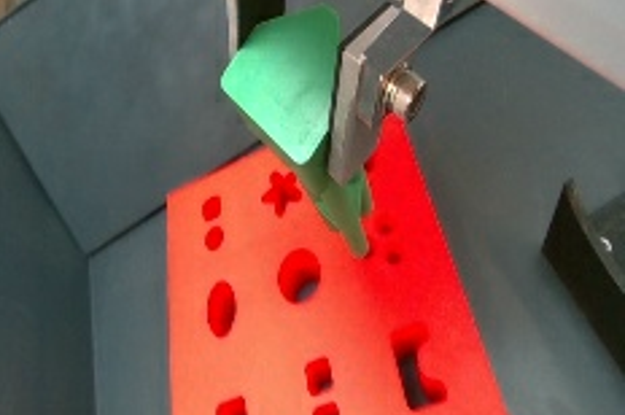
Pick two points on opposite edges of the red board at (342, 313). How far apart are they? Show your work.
Actual size ~ 22.8 cm
Endpoints: (170, 367), (456, 279)
Size in pixels = sqrt((456 - 170)**2 + (367 - 279)**2) = 299 px
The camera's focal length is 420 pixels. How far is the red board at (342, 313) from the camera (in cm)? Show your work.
Distance from the camera = focal length * actual size / size in pixels = 420 * 22.8 / 299 = 32.0 cm
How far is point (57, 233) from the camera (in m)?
0.468
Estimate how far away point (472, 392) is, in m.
0.271
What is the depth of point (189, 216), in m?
0.403
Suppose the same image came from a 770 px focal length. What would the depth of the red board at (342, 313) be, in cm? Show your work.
Distance from the camera = focal length * actual size / size in pixels = 770 * 22.8 / 299 = 58.7 cm
